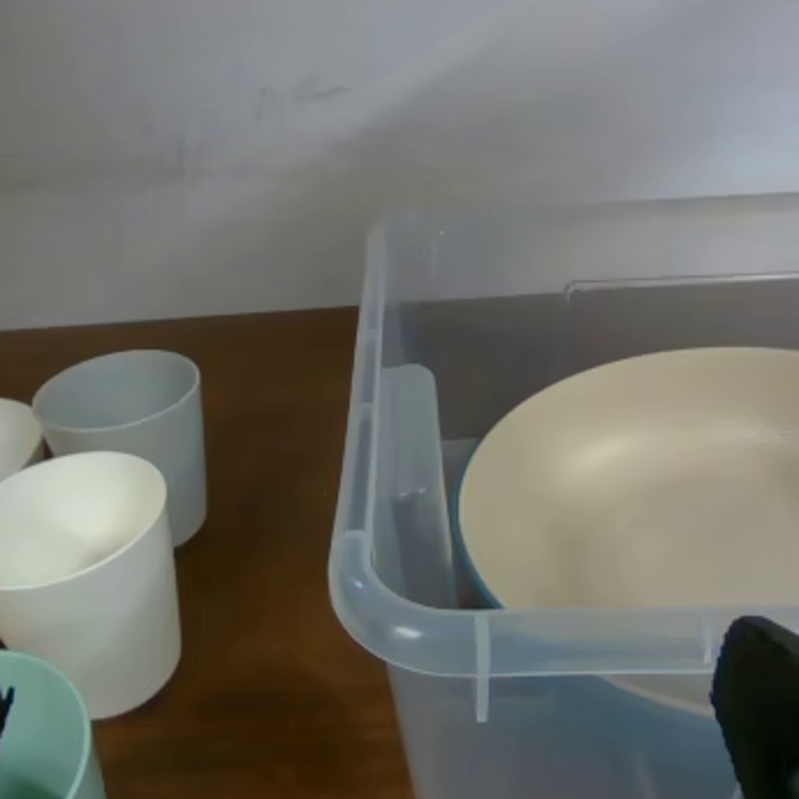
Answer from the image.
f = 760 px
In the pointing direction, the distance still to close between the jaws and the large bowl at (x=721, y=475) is 22 cm.
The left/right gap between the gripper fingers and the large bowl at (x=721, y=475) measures 16 cm right.
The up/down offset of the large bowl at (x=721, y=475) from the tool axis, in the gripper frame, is 11 cm down.
